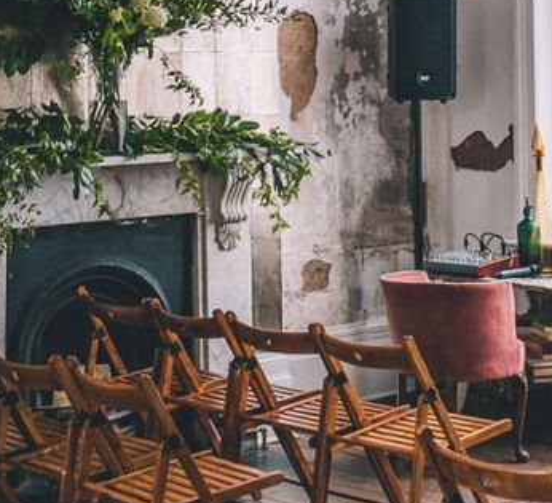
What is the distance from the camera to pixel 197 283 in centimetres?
742

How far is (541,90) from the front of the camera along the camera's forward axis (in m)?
8.36

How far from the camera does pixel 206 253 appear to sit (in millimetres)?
7415

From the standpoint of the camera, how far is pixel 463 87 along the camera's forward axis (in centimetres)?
865

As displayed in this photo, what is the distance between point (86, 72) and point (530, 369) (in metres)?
2.68

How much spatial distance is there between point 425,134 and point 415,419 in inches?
142

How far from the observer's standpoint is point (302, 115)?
826 cm

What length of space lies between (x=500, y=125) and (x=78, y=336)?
281 centimetres

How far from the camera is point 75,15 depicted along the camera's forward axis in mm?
6585

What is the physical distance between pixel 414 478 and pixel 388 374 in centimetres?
388

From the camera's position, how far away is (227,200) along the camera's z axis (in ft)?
24.2

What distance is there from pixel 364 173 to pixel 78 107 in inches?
80.8

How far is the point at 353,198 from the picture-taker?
8.49m

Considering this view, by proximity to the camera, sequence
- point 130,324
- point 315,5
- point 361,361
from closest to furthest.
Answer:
point 361,361 < point 130,324 < point 315,5

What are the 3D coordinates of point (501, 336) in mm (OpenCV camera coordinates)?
(1082, 405, 7022)

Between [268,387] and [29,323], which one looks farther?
[29,323]

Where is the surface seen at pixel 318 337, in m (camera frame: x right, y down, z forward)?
(0.15, 0.31, 5.34)

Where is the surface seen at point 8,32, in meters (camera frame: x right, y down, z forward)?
(-1.20, -0.99, 6.78)

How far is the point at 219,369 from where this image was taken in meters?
7.52

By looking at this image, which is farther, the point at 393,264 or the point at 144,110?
the point at 393,264

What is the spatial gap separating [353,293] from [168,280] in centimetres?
155

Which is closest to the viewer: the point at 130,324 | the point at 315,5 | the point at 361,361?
the point at 361,361
